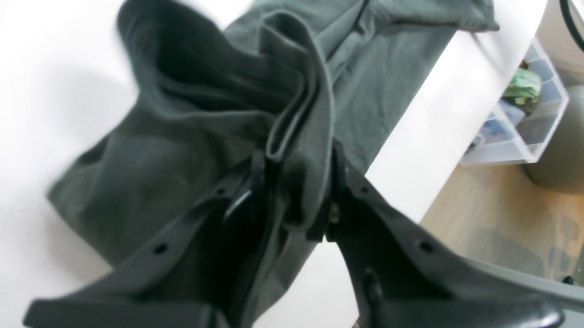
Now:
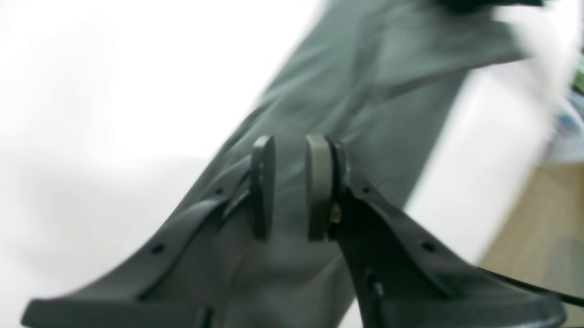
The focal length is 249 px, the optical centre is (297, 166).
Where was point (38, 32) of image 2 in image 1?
out of view
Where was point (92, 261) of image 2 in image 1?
[20, 149]
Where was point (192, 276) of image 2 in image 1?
on the gripper
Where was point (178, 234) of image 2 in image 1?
on the gripper
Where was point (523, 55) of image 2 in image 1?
[494, 29]
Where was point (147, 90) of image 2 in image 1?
out of view
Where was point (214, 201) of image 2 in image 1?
on the gripper
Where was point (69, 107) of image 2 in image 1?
out of view
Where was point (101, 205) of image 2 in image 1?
[40, 79]
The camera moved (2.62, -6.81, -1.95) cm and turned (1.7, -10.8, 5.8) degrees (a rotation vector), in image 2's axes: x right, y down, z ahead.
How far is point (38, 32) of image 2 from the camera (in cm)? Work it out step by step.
Same point in image 1: out of view, so can't triangulate
Estimated depth: about 20.5 cm
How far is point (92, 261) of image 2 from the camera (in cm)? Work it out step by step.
Same point in image 1: (20, 149)
Lens distortion: too large to triangulate
Estimated depth: about 20.2 cm
